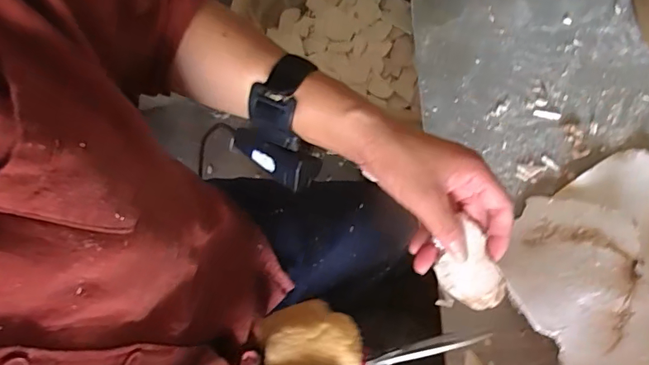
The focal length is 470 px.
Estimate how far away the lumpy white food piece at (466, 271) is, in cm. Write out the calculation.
Opposite edges: (479, 227), (441, 290)
Real size: about 5.5 cm
Apparent size = sqrt((479 - 441)^2 + (290 - 227)^2) = 74 px
Distance from the camera = focal length * real size / apparent size = 470 * 5.5 / 74 = 34.9 cm
